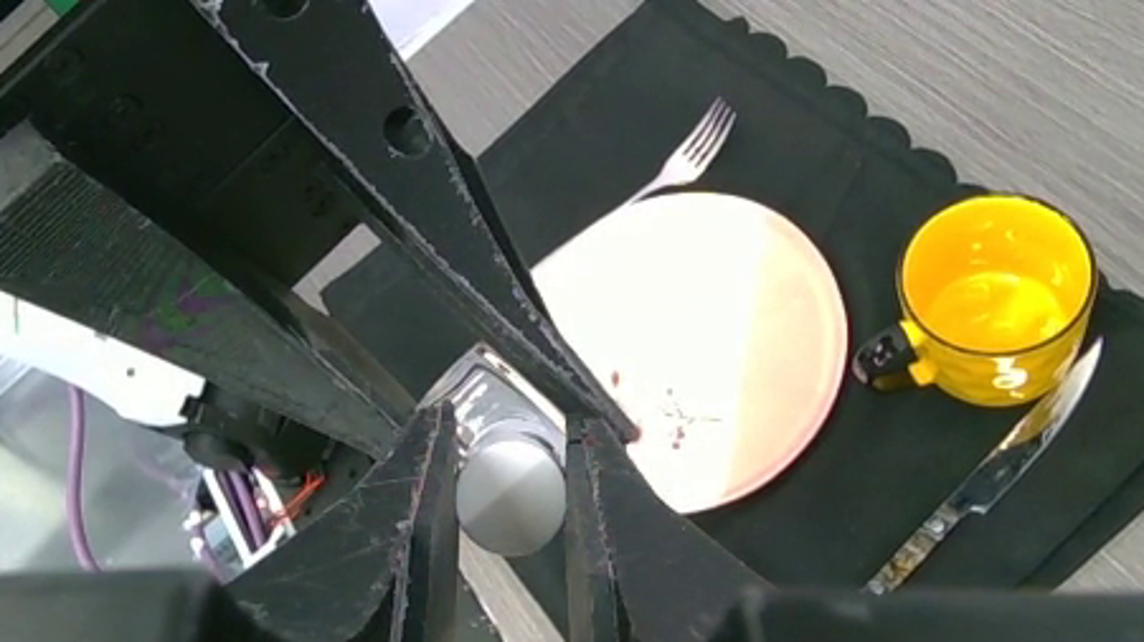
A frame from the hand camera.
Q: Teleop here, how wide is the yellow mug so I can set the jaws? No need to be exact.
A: 9 centimeters
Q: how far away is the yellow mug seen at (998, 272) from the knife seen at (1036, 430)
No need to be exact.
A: 9 centimeters
